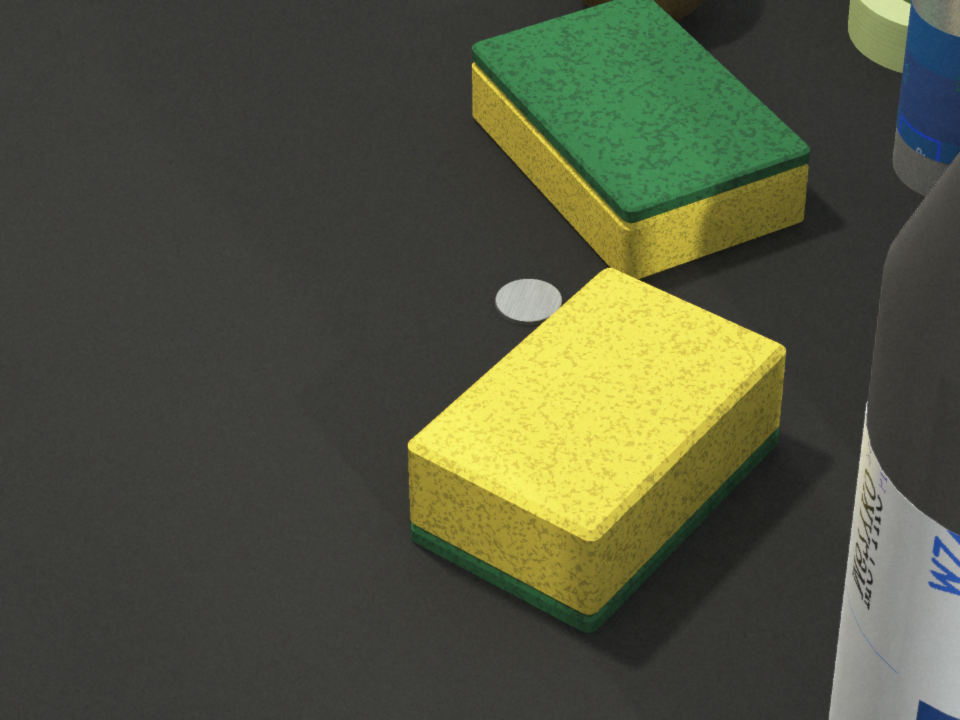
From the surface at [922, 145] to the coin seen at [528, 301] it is 5 inches.
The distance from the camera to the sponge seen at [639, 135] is 32 inches.
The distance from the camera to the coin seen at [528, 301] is 31 inches.
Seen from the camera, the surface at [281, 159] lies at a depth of 33 inches.
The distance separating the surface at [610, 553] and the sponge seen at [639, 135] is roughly 7 inches.
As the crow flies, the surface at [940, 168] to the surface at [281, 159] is 8 inches.
